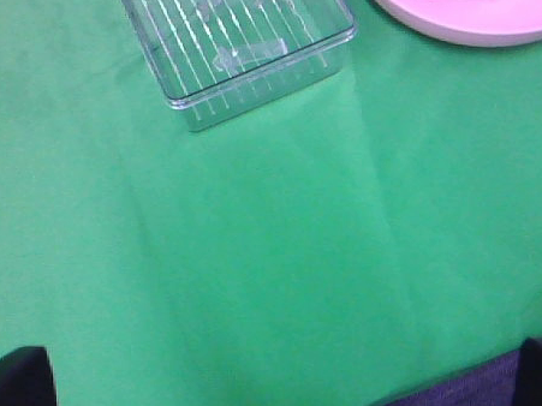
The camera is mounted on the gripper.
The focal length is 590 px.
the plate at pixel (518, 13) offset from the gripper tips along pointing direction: 358 mm
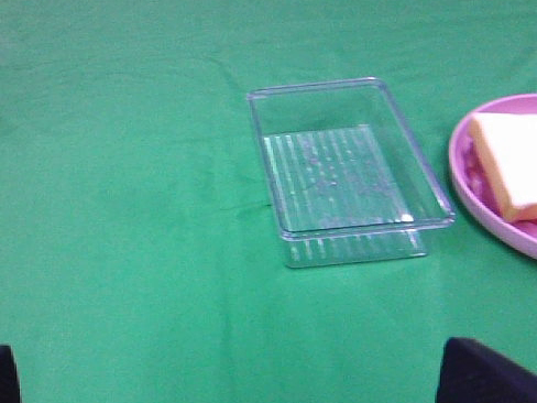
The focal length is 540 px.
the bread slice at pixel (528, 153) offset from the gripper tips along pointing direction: 360 mm
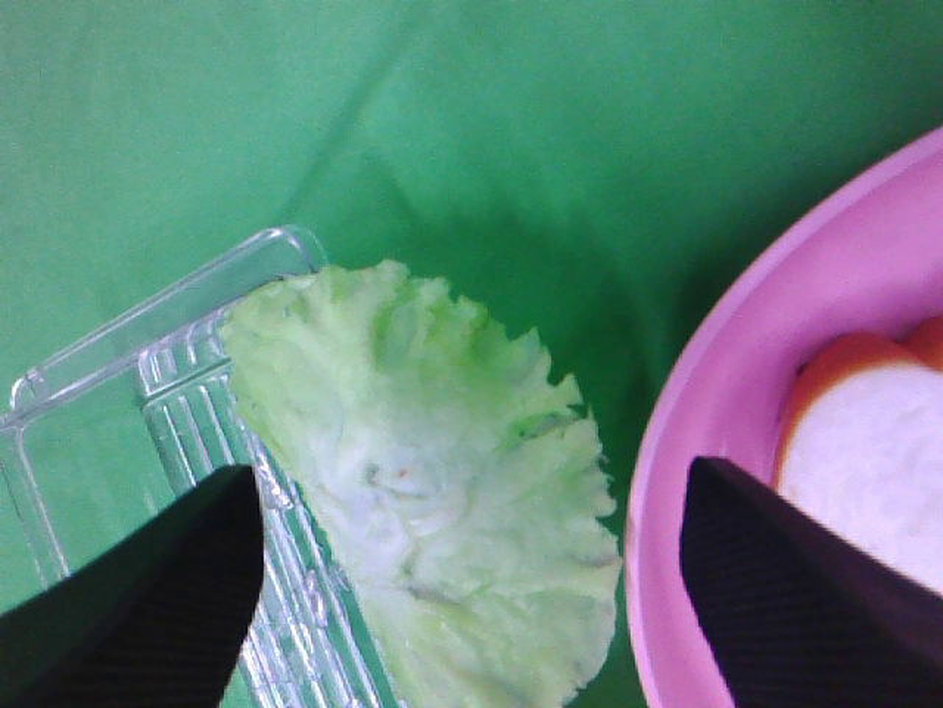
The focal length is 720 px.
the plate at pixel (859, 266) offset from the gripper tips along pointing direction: 41 mm
